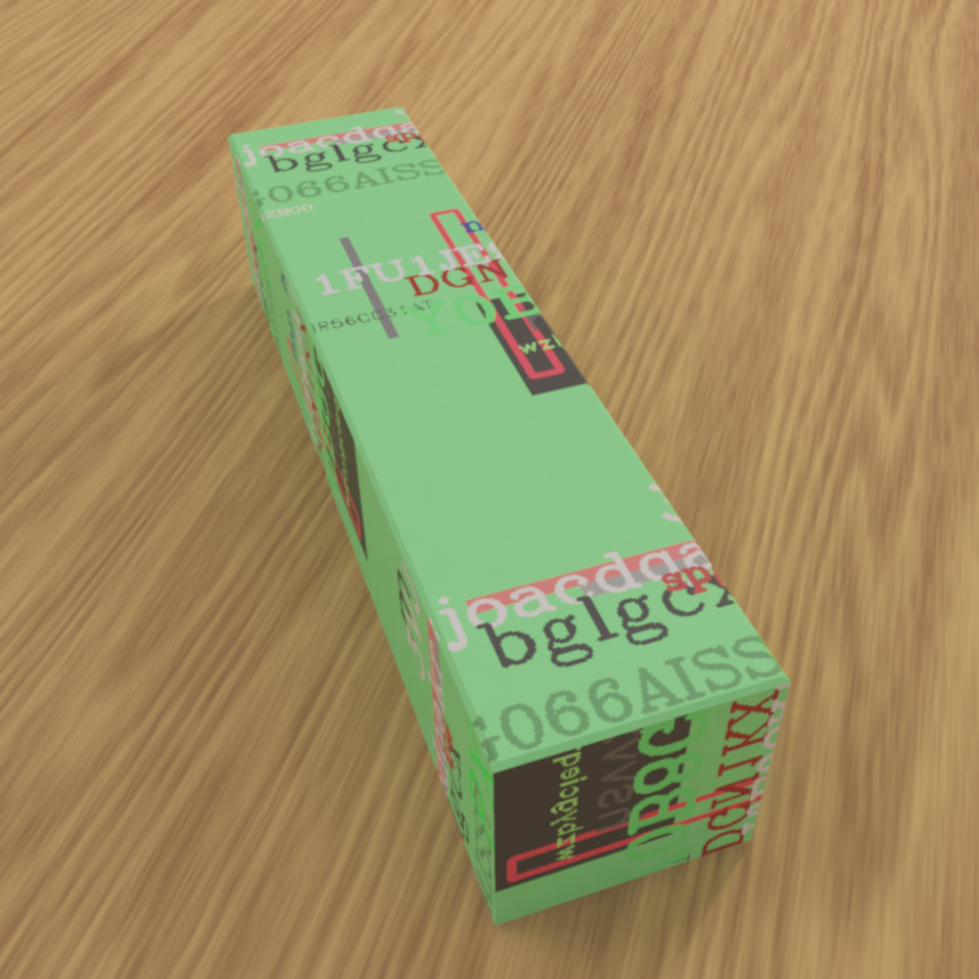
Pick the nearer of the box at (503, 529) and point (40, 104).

Looks like the box at (503, 529).

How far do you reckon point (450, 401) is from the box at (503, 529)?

That's roughly 31 millimetres.

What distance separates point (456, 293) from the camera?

I'd say 224 millimetres.

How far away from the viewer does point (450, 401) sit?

About 200 millimetres.

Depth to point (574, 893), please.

175 millimetres, roughly.

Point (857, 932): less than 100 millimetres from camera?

no

